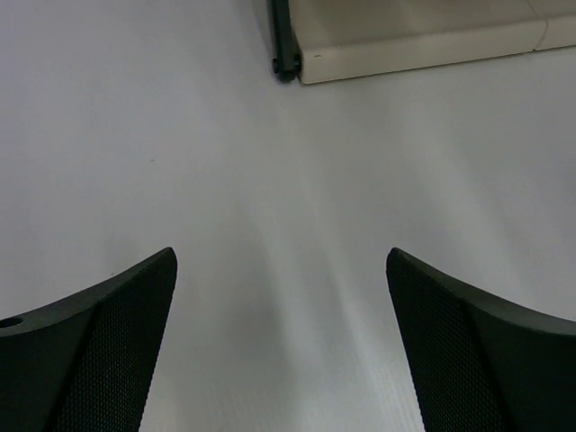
> In the actual world, pixel (58, 278) is how far from pixel (290, 394)?
16.8 centimeters or so.
> Less than 13 centimeters from the camera: is that where pixel (282, 254) is? Yes or no?
no
> how about pixel (259, 25), is it farther than 20 centimeters from the camera
Yes or no?
yes
